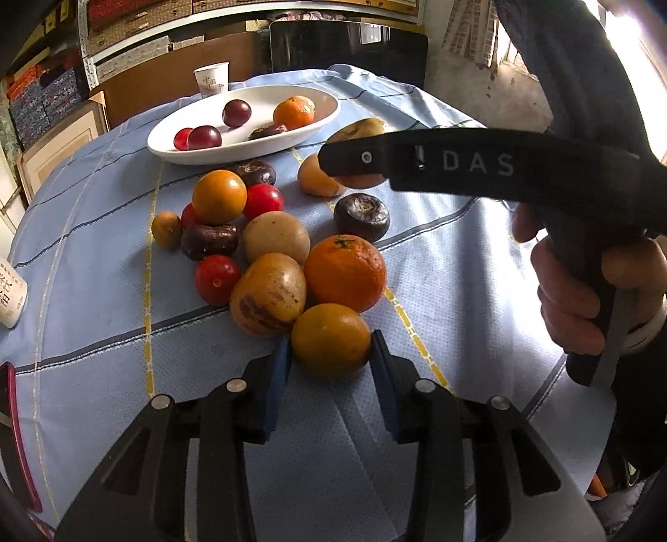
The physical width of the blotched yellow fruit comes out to 3.5 cm.
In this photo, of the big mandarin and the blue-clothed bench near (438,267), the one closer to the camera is the big mandarin.
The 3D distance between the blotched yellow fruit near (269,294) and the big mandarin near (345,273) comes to 3.8 cm.
